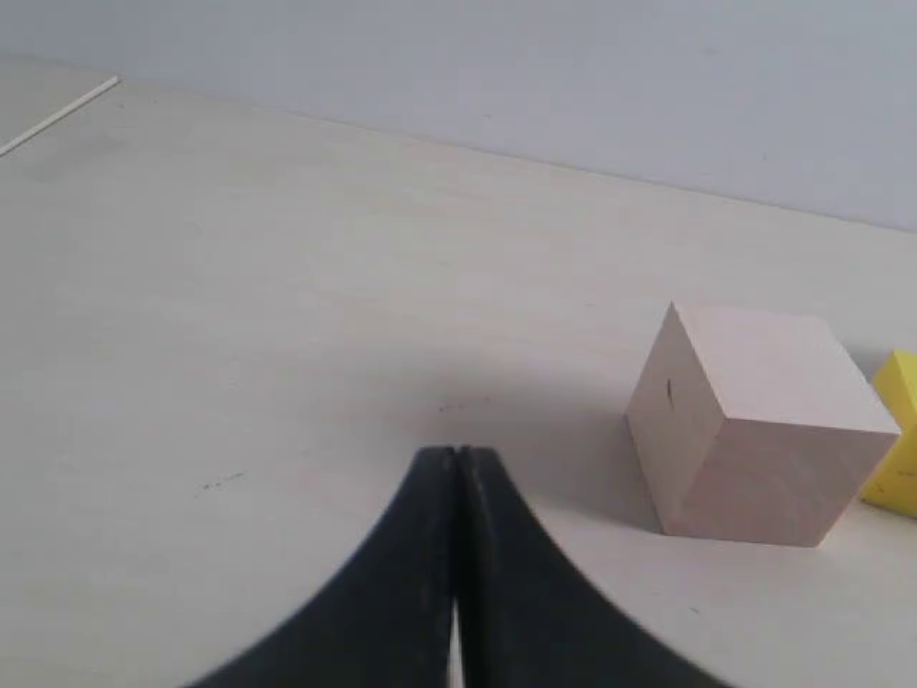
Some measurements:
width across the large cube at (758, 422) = 12.4 cm
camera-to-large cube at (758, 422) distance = 29.0 cm
